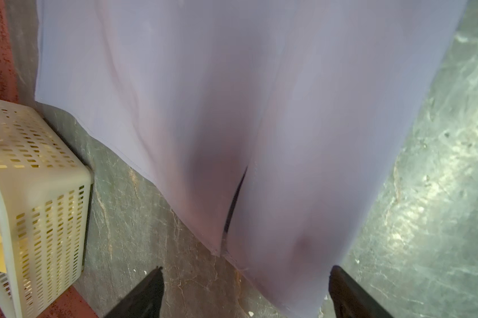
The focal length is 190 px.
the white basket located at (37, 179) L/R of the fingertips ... left
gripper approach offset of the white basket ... 14.7 cm
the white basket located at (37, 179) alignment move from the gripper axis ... left 26.2 cm and down 3.1 cm
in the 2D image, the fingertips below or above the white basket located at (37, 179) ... below
